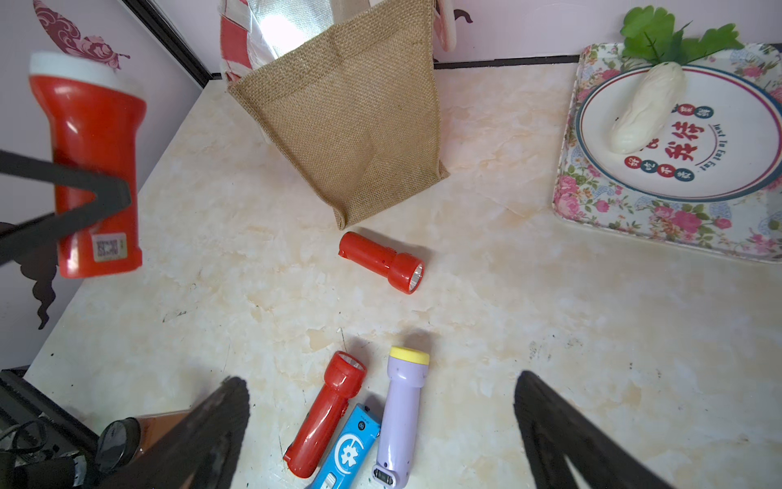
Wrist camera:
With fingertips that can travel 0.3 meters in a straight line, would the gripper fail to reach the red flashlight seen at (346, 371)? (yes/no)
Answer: no
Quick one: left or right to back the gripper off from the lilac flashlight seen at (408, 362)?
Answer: left
